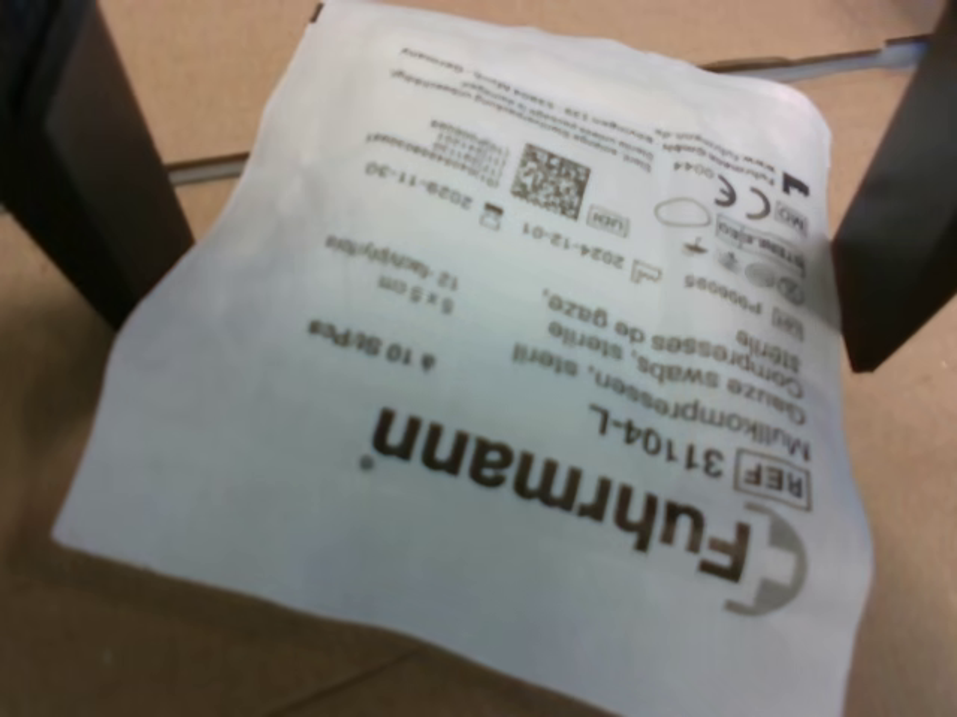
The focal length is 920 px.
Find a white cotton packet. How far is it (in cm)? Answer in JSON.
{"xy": [483, 384], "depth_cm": 8.7}
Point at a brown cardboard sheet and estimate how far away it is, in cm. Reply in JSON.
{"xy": [204, 60], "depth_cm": 14.7}
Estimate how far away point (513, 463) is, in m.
0.084
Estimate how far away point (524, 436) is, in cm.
8.5
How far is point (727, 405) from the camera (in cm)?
9.2
